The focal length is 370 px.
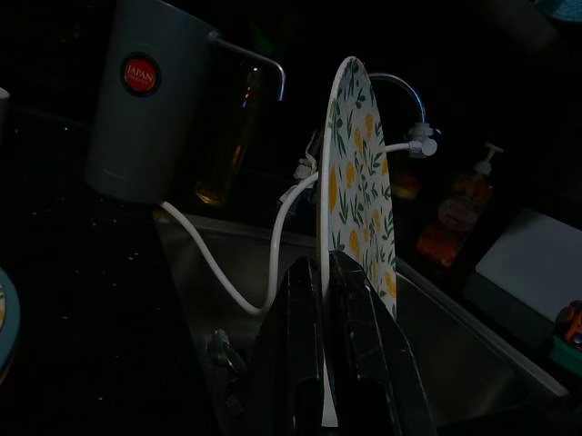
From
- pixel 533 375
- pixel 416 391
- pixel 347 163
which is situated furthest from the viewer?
pixel 533 375

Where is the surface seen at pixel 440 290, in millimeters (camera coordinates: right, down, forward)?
(284, 141, 710)

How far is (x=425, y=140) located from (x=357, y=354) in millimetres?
599

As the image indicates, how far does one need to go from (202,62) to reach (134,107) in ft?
0.318

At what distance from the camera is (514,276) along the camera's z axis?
82.6cm

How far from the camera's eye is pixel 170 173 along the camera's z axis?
506 mm

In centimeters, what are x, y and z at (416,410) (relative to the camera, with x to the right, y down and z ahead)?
(2.1, 3.2, 6.1)

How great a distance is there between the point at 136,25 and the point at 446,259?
70.5cm

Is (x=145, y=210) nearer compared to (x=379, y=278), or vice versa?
(x=379, y=278)

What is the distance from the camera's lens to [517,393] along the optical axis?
546 millimetres

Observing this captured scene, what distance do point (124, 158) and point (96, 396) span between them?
31.3 centimetres

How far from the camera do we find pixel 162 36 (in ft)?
1.348

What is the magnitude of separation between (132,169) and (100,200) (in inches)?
2.15

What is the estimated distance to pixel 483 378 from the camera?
588mm

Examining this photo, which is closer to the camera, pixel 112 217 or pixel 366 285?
pixel 366 285

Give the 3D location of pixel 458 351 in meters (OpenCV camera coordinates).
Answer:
(0.288, 0.234, 0.638)

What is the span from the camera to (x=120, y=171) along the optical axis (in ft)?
1.522

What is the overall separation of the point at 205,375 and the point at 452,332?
524 millimetres

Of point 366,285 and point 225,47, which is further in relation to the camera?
point 225,47

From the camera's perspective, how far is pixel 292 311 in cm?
7.9

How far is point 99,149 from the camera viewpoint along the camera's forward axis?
0.459m

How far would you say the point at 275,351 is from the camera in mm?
71

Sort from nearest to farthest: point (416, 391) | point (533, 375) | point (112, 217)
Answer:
point (416, 391) < point (112, 217) < point (533, 375)
